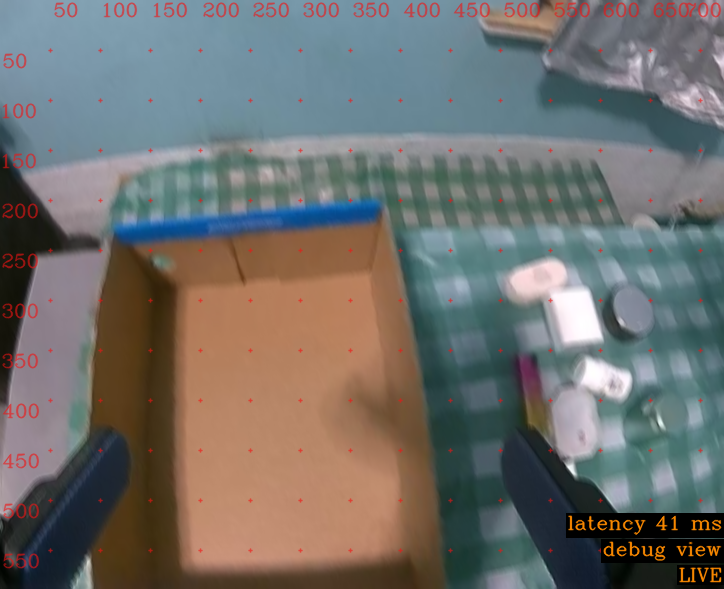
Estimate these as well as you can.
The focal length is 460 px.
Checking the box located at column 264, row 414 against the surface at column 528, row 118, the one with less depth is the box located at column 264, row 414.
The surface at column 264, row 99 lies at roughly thirty-one inches from the camera.
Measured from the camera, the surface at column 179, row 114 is thirty-one inches away.
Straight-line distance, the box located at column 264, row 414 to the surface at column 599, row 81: thirty-two inches.
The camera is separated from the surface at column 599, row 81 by twenty-eight inches.
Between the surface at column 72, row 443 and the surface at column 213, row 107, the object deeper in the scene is the surface at column 213, row 107.
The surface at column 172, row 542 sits thirteen inches from the camera.
